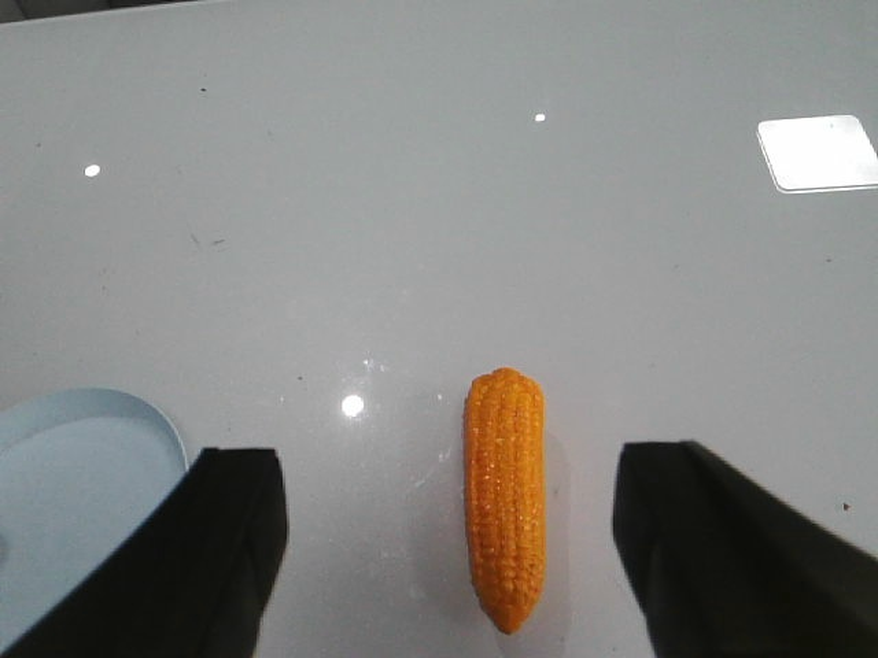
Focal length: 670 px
1. Quick one: the corn wider than 2 inches?
a: Yes
b: No
b
2. The corn is the target. Which way does the plate near <92, 458> have to move in the image to reach it, right or left?
a: right
b: left
a
